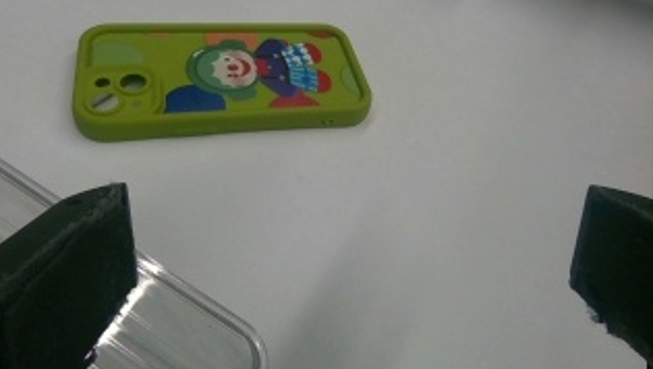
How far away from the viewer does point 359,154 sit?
0.766ft

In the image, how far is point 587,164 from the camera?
266 millimetres

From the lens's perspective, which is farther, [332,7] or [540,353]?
[332,7]

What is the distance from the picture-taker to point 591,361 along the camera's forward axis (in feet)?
0.630

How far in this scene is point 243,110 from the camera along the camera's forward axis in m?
0.220

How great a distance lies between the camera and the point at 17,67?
0.733 feet

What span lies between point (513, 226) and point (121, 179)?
0.617 ft

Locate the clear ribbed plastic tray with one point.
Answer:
[187,347]

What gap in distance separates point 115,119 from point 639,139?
12.22 inches

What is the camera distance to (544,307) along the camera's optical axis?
0.665ft

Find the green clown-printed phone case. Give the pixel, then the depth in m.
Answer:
(218,77), 0.232 m

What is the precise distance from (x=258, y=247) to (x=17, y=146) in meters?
0.119

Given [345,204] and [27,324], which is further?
[345,204]

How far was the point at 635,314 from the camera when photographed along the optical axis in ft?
0.246

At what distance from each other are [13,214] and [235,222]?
0.089 meters

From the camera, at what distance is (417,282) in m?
0.197

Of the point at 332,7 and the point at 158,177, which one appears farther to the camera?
the point at 332,7

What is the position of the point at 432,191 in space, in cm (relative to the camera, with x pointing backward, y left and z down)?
(-22.9, -5.3, 0.3)

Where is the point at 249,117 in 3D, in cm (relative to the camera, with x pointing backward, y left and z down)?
(-22.0, 3.8, -3.3)
